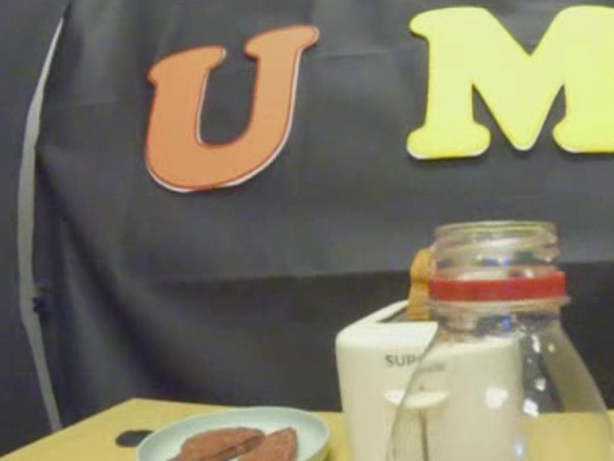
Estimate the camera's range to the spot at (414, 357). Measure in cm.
29.5 centimetres from the camera.

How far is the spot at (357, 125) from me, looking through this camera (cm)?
Approximately 73.6 centimetres.

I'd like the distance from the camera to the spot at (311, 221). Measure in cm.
Somewhere near 73.2 centimetres.

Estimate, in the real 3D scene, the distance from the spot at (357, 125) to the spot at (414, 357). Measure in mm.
Looks like 512 millimetres.

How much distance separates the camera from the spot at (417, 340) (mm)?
299 millimetres, roughly.

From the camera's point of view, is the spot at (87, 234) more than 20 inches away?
Yes.

